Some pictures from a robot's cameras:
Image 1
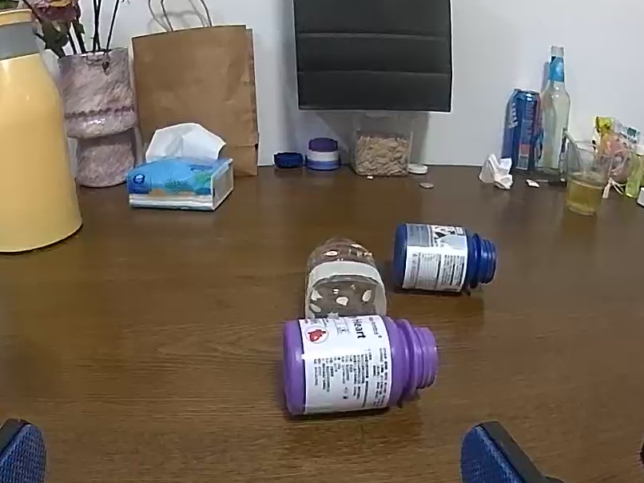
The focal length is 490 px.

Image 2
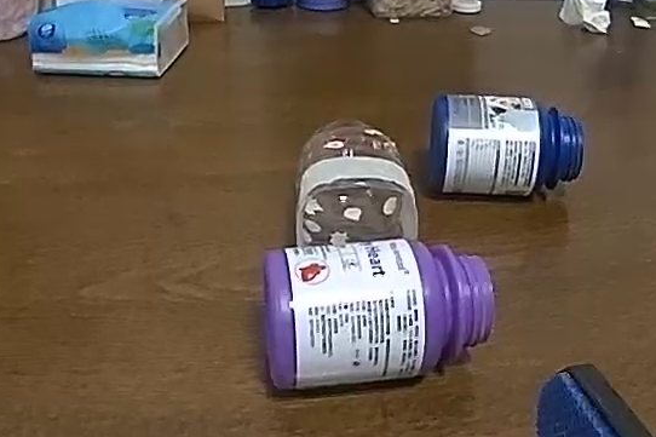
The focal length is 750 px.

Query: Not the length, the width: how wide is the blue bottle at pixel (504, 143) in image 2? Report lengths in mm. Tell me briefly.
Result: Around 65 mm, I'd say.
